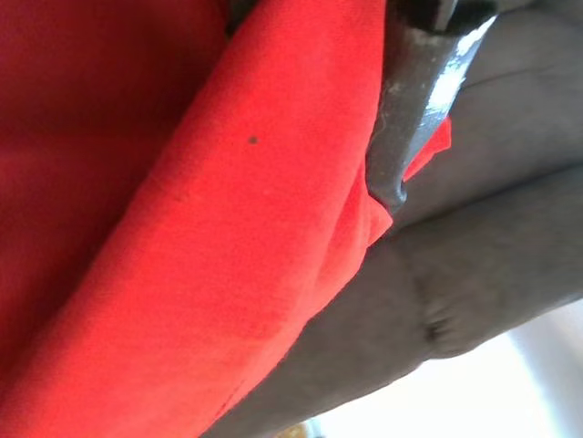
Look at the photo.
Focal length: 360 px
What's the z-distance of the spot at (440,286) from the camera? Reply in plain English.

The z-distance from the camera to the spot at (440,286) is 58.3 centimetres.

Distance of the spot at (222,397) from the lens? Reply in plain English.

The distance from the camera to the spot at (222,397) is 6.5 centimetres.

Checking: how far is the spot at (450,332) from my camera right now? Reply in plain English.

The spot at (450,332) sits 60.1 centimetres from the camera.

